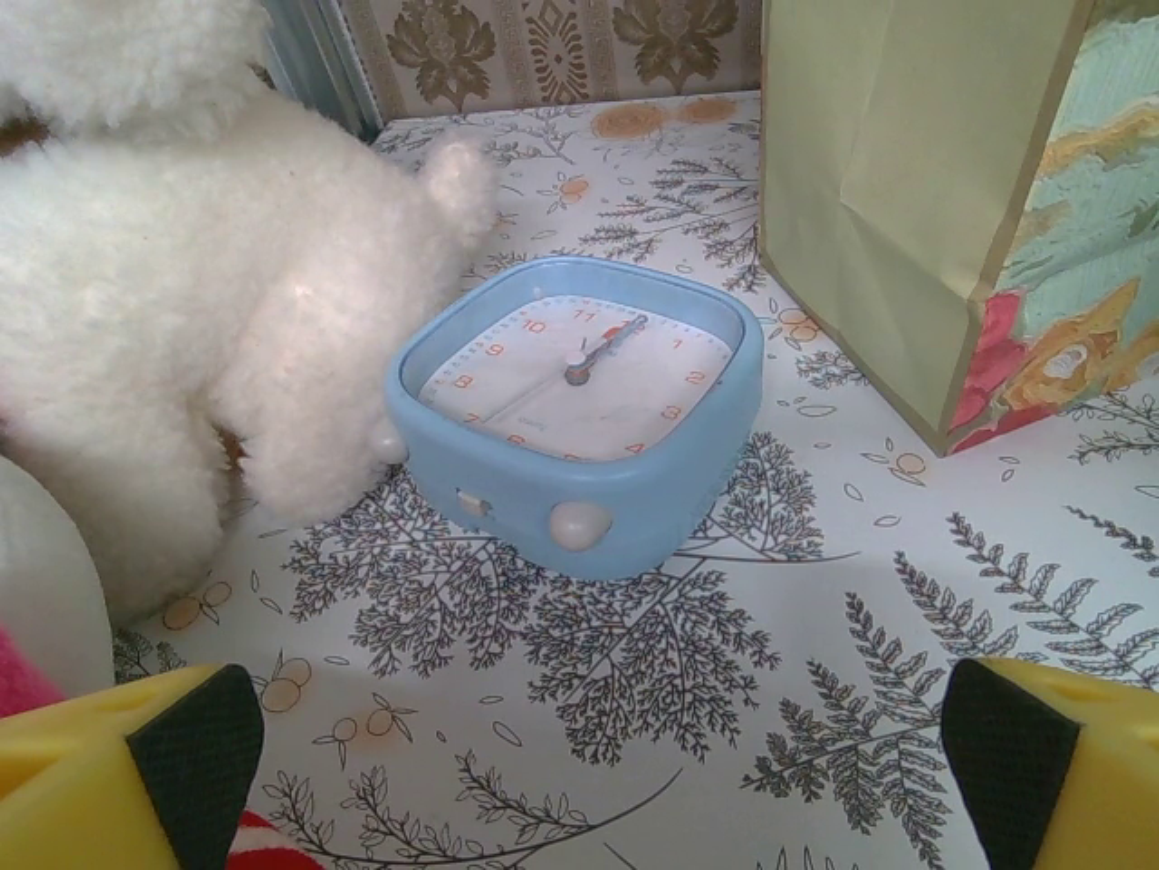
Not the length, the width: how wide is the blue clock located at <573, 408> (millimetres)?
about 95 mm

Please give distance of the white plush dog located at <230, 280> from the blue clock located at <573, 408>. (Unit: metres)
about 0.094 m

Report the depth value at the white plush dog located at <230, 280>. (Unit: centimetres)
about 18.0 cm

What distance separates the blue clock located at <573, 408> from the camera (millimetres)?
about 188 mm

